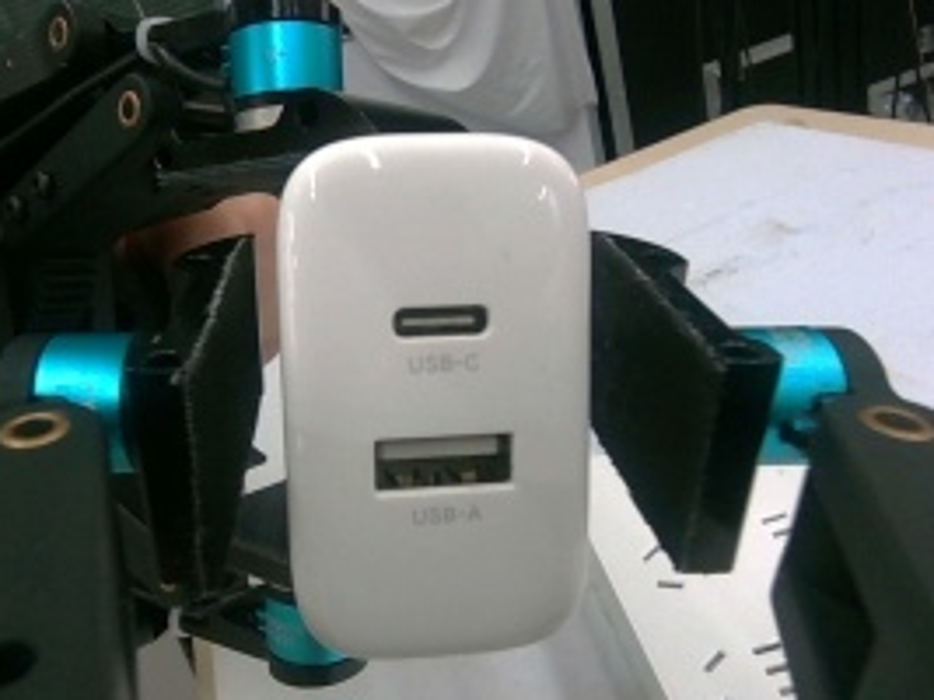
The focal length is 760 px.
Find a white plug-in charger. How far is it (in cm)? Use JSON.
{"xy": [435, 281], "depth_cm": 8.5}
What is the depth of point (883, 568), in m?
0.06
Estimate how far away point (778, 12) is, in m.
1.12
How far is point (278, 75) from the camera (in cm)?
11.4
